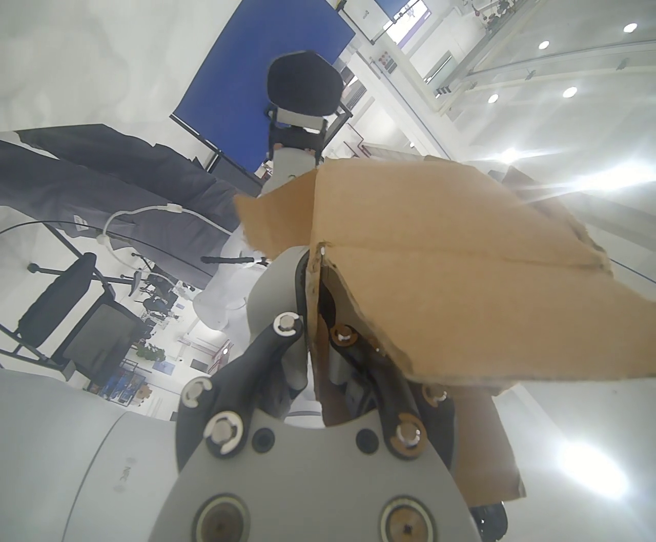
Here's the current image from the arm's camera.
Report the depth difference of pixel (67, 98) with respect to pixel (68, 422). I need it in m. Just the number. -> -0.063
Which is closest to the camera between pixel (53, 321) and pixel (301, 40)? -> pixel (301, 40)
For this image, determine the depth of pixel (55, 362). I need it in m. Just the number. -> 1.154
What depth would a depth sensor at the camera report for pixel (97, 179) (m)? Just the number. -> 0.684
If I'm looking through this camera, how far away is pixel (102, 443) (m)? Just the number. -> 0.284
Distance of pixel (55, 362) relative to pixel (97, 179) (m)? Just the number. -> 1.119
